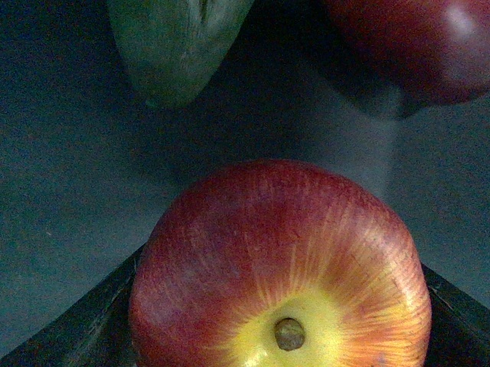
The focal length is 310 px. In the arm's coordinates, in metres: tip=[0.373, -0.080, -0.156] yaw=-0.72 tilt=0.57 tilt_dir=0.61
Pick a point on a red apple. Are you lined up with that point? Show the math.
Red apple: pixel (268, 245)
Going straight down, the gripper lands at: (269, 255)
Offset right in the image ≈ -0.010 m
Offset up in the image ≈ 0.010 m
Image right, in the arm's axes = (cos(yaw), sin(yaw)) = (cos(-0.72), sin(-0.72)) = (0.752, -0.659)
Image up, in the arm's axes = (-sin(yaw), cos(yaw)) = (0.659, 0.752)
Move = offset right × image right + offset up × image up = -0.010 × (0.752, -0.659) + 0.010 × (0.659, 0.752) = (-0.001, 0.014) m
New position = tip + move = (0.373, -0.080) + (-0.001, 0.014) = (0.372, -0.066) m
Length of the move = √((-0.001)² + 0.014²) = 0.014 m
Lined up (within 0.02 m)? 0.014 < 0.02, so yes
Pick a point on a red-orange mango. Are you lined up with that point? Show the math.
Red-orange mango: pixel (413, 46)
Going straight down, the gripper lands at: (269, 255)
Offset right in the image ≈ 0.052 m
Offset up in the image ≈ 0.075 m
Image right, in the arm's axes = (cos(yaw), sin(yaw)) = (cos(-0.72), sin(-0.72)) = (0.752, -0.659)
Image up, in the arm's axes = (-sin(yaw), cos(yaw)) = (0.659, 0.752)
Move = offset right × image right + offset up × image up = 0.052 × (0.752, -0.659) + 0.075 × (0.659, 0.752) = (0.089, 0.022) m
New position = tip + move = (0.373, -0.080) + (0.089, 0.022) = (0.462, -0.058) m
Length of the move = √(0.089² + 0.022²) = 0.092 m
Lined up (within 0.02 m)? 0.092 ≥ 0.02, so no
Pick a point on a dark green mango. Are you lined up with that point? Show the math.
Dark green mango: pixel (172, 46)
Going straight down, the gripper lands at: (269, 255)
Offset right in the image ≈ -0.034 m
Offset up in the image ≈ 0.072 m
Image right, in the arm's axes = (cos(yaw), sin(yaw)) = (cos(-0.72), sin(-0.72)) = (0.752, -0.659)
Image up, in the arm's axes = (-sin(yaw), cos(yaw)) = (0.659, 0.752)
Move = offset right × image right + offset up × image up = -0.034 × (0.752, -0.659) + 0.072 × (0.659, 0.752) = (0.022, 0.077) m
New position = tip + move = (0.373, -0.080) + (0.022, 0.077) = (0.395, -0.003) m
Length of the move = √(0.022² + 0.077²) = 0.080 m
Lined up (within 0.02 m)? 0.080 ≥ 0.02, so no
